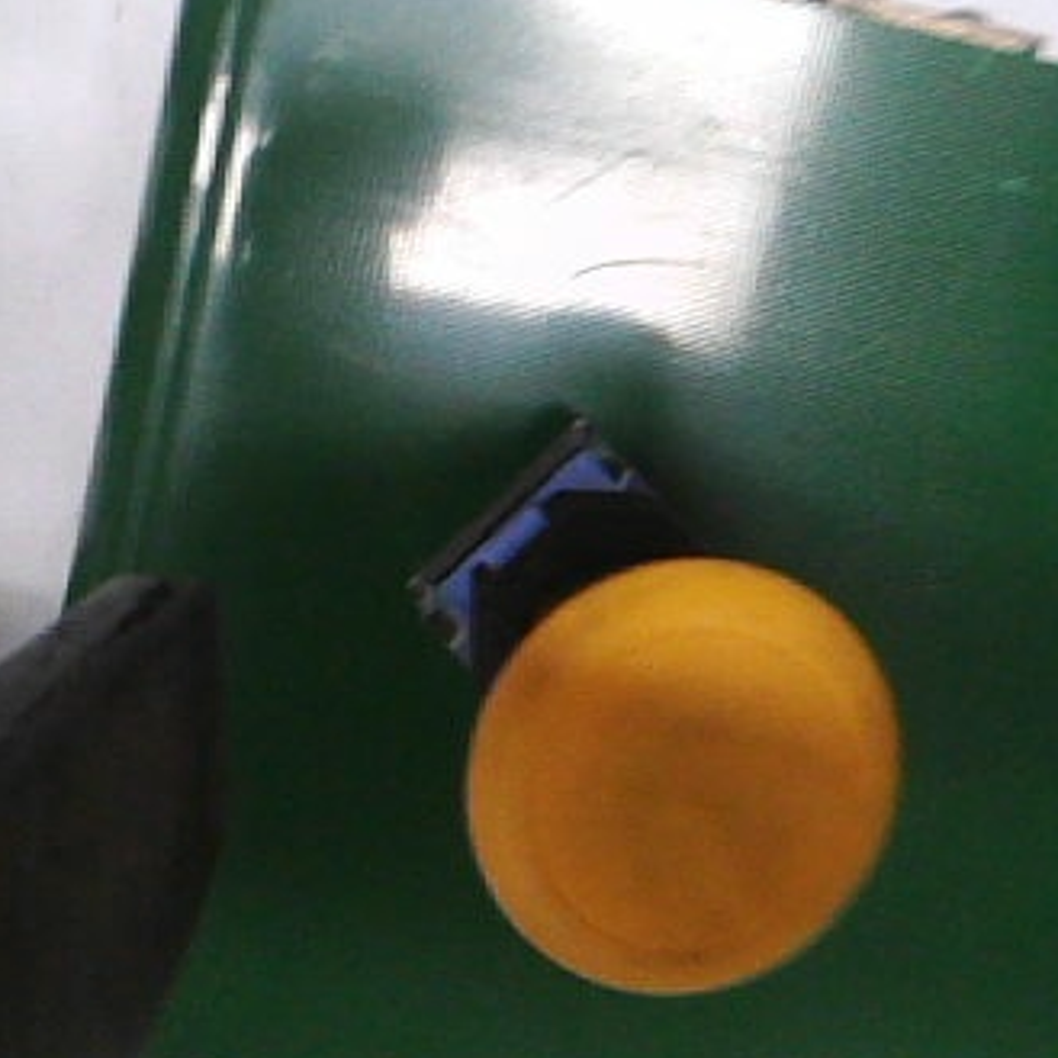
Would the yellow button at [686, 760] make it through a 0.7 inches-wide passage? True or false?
False
